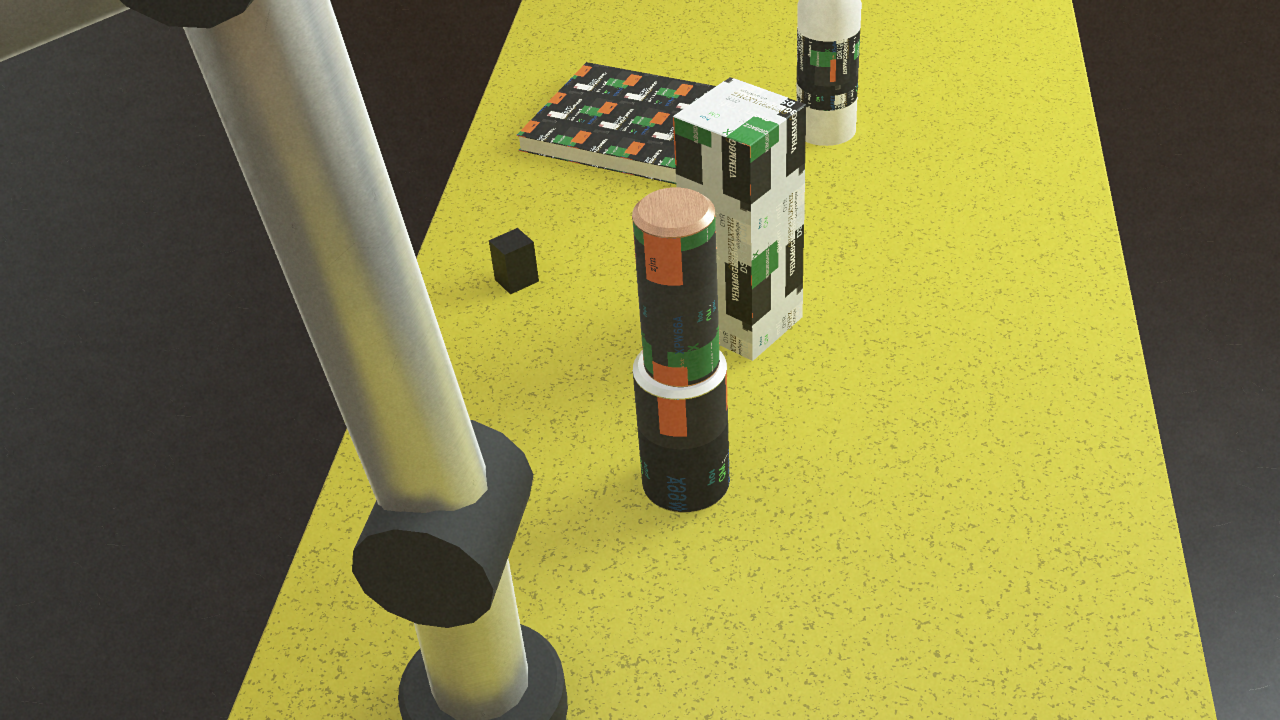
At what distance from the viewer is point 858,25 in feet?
4.451

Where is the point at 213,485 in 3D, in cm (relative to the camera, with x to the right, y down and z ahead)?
(-66.8, 19.7, 224.9)

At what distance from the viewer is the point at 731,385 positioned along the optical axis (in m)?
1.165

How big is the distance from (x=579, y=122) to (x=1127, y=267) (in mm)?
1415

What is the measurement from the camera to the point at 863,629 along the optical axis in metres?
0.971

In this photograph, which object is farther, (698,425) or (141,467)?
(141,467)

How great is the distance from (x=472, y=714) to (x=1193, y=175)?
7.360 ft

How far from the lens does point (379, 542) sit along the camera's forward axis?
30.36 inches

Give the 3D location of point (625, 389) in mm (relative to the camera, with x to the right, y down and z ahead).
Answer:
(-12, 24, 1169)

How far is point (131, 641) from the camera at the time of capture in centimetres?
202.2

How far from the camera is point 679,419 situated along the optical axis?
99.5 centimetres

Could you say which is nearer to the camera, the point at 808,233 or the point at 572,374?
the point at 572,374

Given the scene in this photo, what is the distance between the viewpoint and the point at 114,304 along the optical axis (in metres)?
2.621

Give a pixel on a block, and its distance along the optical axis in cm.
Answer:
[514,260], 125.5 cm

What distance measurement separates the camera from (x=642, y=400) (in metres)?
1.002

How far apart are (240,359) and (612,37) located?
114.2cm

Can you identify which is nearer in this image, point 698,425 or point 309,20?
point 309,20

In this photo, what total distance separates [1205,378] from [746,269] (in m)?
1.434
